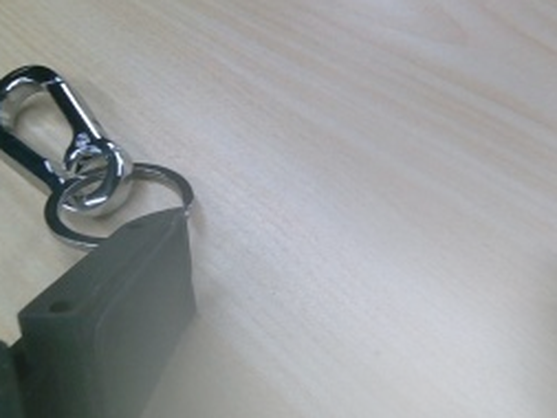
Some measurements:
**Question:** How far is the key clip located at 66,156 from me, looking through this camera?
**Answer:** Roughly 5 inches.

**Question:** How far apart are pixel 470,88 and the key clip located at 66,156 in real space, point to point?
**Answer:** Roughly 4 inches.

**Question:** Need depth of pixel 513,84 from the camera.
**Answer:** Roughly 5 inches.

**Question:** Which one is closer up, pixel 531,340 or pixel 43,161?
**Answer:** Pixel 531,340.

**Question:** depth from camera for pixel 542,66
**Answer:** Roughly 5 inches.

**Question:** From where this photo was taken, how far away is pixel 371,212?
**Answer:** Roughly 4 inches.

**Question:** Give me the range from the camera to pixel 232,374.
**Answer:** Roughly 4 inches.

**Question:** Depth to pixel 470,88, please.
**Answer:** Roughly 5 inches.

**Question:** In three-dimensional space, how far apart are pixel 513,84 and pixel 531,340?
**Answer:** Roughly 3 inches.

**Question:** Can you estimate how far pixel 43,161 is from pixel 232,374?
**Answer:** Roughly 3 inches.

